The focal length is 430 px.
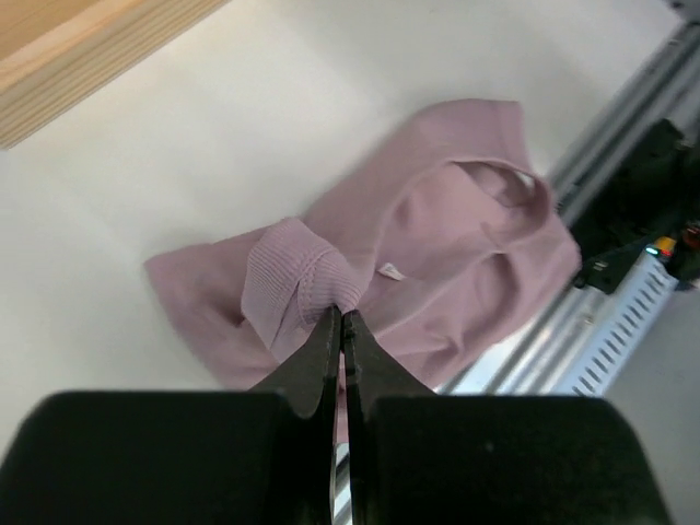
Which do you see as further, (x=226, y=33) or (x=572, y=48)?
(x=572, y=48)

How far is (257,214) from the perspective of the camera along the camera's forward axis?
0.334 meters

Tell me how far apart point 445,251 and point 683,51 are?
15.82 inches

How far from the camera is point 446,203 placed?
0.330 m

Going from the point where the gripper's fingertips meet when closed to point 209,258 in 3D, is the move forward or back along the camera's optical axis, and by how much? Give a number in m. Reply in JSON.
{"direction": "forward", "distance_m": 0.156}

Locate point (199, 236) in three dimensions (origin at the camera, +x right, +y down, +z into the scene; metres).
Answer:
(-0.115, -0.022, 0.322)

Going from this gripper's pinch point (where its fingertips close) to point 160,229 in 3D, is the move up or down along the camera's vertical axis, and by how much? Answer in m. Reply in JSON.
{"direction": "up", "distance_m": 0.047}

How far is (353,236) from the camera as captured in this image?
1.002ft

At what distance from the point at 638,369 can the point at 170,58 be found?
1.613 ft

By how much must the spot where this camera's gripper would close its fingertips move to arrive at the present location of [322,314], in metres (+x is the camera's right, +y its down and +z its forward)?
(-0.008, -0.003, -0.002)

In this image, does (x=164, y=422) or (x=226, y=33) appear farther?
(x=226, y=33)

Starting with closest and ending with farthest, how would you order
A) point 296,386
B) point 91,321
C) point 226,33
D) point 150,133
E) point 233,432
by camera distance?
point 233,432 → point 296,386 → point 91,321 → point 150,133 → point 226,33

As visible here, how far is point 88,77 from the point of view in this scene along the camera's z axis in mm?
304

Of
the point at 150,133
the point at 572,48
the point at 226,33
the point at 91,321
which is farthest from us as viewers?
the point at 572,48

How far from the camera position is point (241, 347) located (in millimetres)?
288

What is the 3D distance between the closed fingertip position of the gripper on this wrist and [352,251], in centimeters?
14.9

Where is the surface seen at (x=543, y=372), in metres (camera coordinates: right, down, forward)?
(0.166, 0.092, 0.368)

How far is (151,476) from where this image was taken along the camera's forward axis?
0.099 feet

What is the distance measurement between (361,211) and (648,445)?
13.19 inches

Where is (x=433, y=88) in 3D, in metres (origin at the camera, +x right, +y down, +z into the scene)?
(0.075, -0.164, 0.390)

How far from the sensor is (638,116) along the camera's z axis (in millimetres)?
439

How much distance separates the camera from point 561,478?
0.030 meters

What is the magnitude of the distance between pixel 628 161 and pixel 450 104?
0.195 meters

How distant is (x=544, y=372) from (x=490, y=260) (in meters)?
0.114

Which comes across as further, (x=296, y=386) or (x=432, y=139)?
(x=432, y=139)

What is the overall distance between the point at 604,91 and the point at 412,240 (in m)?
0.293

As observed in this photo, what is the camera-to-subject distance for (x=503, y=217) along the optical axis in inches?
13.78
